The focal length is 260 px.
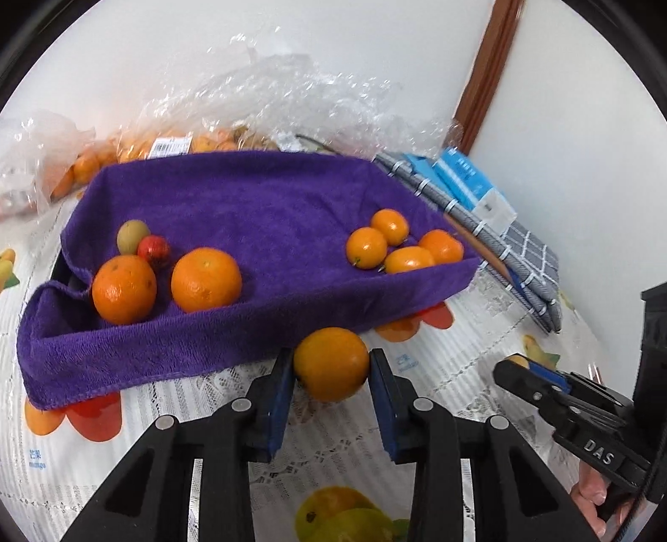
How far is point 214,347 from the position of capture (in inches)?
4.21

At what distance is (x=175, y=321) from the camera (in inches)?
3.65

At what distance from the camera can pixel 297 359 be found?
105 millimetres

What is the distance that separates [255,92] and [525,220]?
627mm

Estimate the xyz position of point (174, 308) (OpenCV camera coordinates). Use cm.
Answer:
(-9.3, 2.1, 13.0)

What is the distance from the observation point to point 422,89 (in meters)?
0.463

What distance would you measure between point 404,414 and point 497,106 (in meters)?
0.743

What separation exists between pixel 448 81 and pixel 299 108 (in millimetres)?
415

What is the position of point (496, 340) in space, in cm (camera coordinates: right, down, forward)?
(14.8, 6.0, 19.7)

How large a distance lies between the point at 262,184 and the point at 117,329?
0.219 m

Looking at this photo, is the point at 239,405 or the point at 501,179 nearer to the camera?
the point at 239,405

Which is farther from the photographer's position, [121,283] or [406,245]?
[406,245]

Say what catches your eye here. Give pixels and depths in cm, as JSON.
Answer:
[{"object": "purple-towelled tray", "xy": [165, 334], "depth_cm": 9.0}]

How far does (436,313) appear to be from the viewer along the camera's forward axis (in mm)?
200

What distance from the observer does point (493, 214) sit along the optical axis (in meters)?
0.327

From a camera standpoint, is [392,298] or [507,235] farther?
[507,235]

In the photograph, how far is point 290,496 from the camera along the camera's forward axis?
0.270 ft

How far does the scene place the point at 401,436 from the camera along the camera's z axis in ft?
0.217
